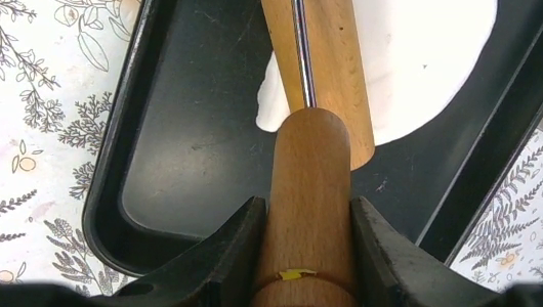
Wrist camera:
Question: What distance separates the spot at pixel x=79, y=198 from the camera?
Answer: Approximately 24.8 centimetres.

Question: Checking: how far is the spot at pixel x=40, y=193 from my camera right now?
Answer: Approximately 24.0 centimetres.

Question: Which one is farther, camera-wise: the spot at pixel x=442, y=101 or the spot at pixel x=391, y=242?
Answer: The spot at pixel x=442, y=101.

